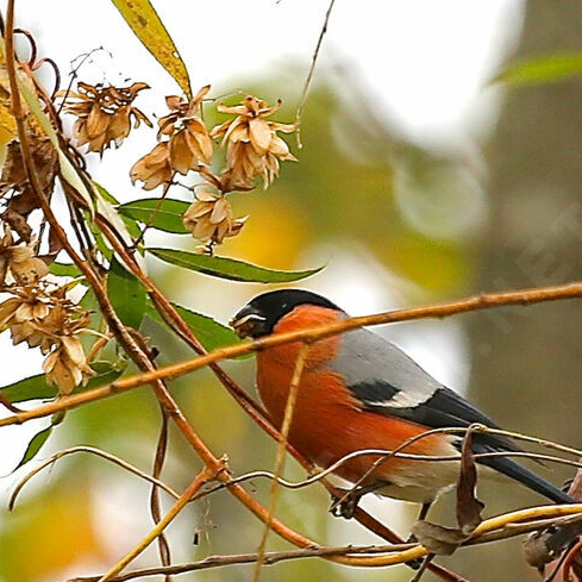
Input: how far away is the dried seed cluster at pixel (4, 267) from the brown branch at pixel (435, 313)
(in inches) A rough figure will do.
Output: Approx. 8 inches.
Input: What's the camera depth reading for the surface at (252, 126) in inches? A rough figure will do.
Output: Approx. 38 inches.
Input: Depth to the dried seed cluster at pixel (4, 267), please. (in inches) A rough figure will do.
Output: Approx. 36 inches.
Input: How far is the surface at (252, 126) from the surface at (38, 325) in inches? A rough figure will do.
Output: Approx. 5 inches.
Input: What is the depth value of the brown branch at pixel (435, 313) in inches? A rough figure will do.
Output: Approx. 32 inches.
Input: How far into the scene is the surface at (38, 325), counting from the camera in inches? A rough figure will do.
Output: Approx. 36 inches.
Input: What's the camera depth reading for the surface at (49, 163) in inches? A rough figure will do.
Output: Approx. 35 inches.
